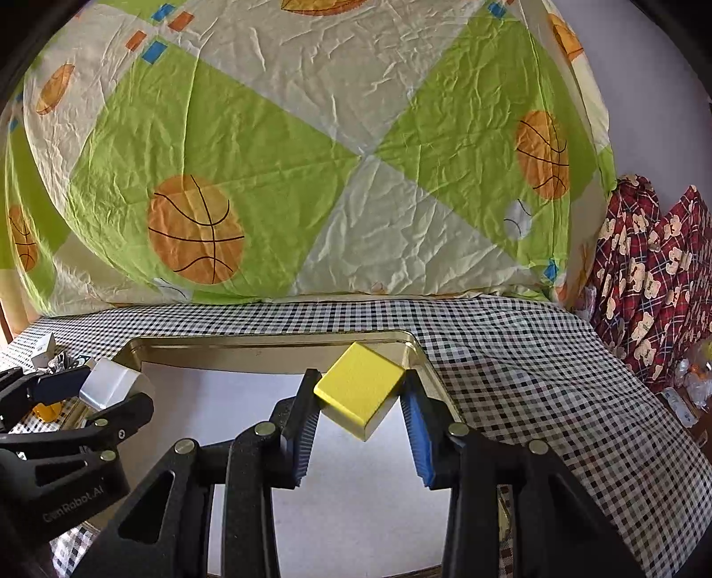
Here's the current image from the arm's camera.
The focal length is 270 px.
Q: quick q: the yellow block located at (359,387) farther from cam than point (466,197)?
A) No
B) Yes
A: A
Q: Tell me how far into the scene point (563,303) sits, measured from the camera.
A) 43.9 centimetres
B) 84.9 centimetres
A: A
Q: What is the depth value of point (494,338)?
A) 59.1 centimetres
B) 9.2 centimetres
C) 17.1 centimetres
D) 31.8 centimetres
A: D
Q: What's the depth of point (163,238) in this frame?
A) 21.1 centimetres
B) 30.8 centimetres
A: B
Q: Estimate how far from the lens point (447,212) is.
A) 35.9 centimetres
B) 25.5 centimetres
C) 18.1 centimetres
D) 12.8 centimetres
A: A
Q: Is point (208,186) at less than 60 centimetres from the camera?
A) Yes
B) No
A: A
